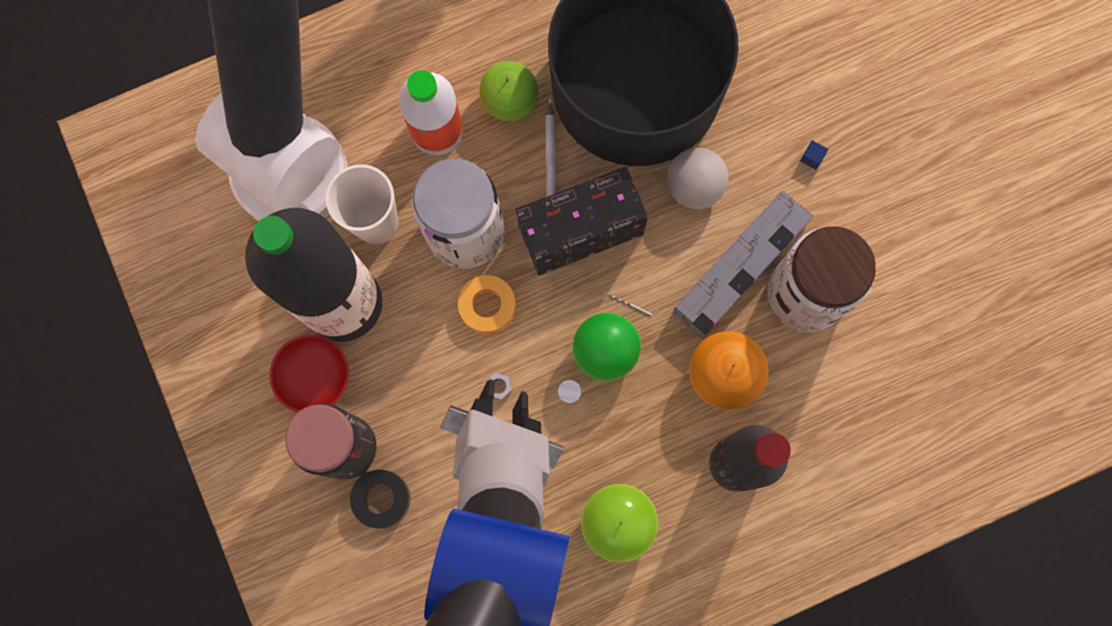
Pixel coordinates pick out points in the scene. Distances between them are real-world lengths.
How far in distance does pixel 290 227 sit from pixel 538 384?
0.374 meters

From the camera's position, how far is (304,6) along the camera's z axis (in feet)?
7.402

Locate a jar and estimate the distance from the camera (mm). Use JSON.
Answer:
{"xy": [821, 279], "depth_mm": 1133}

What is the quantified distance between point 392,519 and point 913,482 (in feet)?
1.824

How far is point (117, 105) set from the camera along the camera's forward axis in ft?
4.357

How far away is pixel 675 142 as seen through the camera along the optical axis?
124.2cm

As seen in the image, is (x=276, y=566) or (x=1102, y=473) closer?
(x=276, y=566)

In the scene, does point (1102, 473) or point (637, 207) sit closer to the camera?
point (637, 207)

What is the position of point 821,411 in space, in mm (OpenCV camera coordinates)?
(288, 106, 1253)

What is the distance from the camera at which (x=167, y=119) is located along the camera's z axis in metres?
1.324

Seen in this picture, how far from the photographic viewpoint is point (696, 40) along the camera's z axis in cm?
132.8

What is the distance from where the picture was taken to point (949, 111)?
131.2 centimetres

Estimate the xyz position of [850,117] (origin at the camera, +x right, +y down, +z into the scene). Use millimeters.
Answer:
(334, -221, 1313)

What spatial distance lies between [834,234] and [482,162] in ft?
1.333

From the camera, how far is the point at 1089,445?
1242 millimetres

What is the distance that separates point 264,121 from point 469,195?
0.688ft

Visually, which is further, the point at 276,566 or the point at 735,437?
the point at 276,566

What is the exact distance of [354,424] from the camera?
113.9 cm

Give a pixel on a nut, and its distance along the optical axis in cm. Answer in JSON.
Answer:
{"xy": [507, 388], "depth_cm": 124.9}
